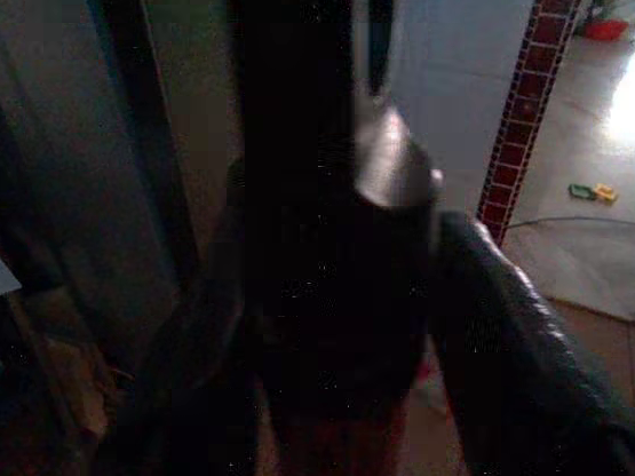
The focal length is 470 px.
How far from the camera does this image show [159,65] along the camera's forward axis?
413mm

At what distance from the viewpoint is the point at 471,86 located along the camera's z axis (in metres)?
0.909

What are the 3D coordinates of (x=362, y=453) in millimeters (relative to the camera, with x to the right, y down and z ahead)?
(8, 40, 89)

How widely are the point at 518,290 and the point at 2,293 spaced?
0.576 metres

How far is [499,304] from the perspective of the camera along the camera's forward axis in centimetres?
7.1

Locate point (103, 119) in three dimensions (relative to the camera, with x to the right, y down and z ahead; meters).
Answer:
(-0.212, -0.118, 0.464)

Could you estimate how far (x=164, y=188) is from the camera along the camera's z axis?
497 millimetres

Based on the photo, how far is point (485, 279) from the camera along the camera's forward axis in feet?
0.248

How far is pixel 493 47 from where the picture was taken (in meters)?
0.849

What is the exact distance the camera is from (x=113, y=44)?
1.330ft

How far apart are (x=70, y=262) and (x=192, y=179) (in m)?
0.307

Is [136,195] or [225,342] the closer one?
[225,342]

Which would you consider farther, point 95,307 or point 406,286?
point 95,307

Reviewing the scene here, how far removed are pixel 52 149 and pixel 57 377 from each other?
37.1 cm

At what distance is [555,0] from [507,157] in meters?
0.301

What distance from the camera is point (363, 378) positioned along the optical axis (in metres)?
0.075

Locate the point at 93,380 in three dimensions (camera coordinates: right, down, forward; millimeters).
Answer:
(-342, 217, 728)

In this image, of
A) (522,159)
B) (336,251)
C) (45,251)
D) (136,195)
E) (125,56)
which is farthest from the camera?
(522,159)

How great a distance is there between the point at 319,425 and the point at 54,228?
0.666 m

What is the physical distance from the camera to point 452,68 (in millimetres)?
905

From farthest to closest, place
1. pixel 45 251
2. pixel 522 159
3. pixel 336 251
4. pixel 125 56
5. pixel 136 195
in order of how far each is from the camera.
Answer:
pixel 522 159 > pixel 45 251 > pixel 136 195 > pixel 125 56 > pixel 336 251

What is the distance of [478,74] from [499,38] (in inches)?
2.98

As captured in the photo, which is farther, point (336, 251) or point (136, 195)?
point (136, 195)
